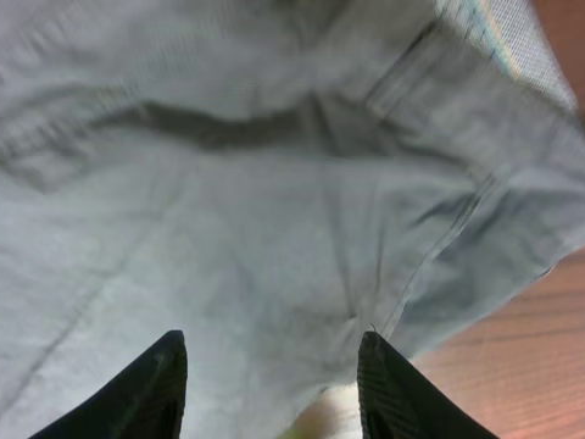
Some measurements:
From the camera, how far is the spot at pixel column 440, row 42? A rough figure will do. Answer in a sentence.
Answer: Seen from the camera, the spot at pixel column 440, row 42 lies at a depth of 7 in.
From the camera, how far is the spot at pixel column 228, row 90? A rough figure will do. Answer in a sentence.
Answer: The spot at pixel column 228, row 90 appears at a camera distance of 8 in.
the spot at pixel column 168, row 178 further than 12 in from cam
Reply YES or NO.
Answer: NO
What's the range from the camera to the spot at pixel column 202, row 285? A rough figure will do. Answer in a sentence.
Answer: From the look of it, the spot at pixel column 202, row 285 is 9 in from the camera.
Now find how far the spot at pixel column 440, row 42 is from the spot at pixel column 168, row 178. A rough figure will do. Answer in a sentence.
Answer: Taking depth into account, the spot at pixel column 168, row 178 and the spot at pixel column 440, row 42 are 6 in apart.
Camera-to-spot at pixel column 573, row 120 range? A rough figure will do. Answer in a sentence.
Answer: The distance from the camera to the spot at pixel column 573, row 120 is 8 in.
